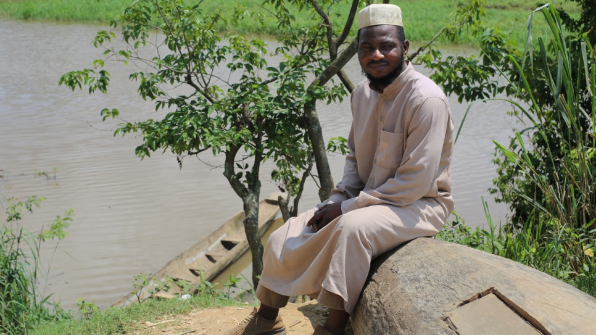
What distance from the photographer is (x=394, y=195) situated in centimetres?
252

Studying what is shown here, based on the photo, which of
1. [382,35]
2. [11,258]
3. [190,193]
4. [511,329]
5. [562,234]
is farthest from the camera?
[190,193]

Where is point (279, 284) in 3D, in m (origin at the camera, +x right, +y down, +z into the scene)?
(-0.09, 0.55, 2.74)

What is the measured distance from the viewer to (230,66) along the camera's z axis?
4848 millimetres

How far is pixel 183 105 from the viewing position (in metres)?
4.62

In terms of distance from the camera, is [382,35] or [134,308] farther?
[134,308]

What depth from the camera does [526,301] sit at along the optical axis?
208cm

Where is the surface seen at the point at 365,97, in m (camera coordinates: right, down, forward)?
(0.34, -0.35, 2.90)

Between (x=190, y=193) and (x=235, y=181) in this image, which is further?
(x=190, y=193)

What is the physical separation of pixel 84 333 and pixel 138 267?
3.18 m

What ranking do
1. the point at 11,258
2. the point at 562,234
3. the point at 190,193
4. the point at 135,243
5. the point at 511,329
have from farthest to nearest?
the point at 190,193, the point at 135,243, the point at 11,258, the point at 562,234, the point at 511,329

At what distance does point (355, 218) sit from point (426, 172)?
37 centimetres

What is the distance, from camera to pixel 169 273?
240 inches

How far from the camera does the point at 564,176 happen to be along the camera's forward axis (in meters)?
4.38

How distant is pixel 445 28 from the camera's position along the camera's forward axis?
4863 mm

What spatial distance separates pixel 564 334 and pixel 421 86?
3.92 ft

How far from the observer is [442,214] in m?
2.71

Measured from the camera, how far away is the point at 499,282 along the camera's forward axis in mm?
2207

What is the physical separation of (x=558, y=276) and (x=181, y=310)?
87.6 inches

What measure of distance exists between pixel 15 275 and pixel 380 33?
3403 millimetres

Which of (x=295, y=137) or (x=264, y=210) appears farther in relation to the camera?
(x=264, y=210)

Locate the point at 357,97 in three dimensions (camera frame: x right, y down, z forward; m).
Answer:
(0.31, -0.36, 2.97)

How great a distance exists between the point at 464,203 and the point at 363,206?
5.22m
